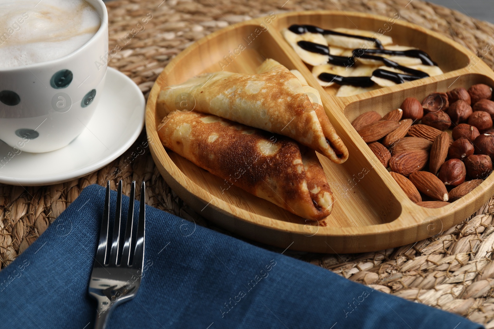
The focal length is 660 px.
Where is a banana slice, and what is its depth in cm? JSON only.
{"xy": [355, 40], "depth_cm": 41.9}
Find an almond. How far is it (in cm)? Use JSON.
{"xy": [429, 185], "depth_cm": 33.3}
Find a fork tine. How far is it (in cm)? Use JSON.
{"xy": [140, 232], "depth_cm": 30.3}
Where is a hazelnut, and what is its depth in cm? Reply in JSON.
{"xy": [437, 120], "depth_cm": 36.7}
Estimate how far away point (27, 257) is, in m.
0.296
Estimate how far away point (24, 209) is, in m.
0.338
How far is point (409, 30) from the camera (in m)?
0.423
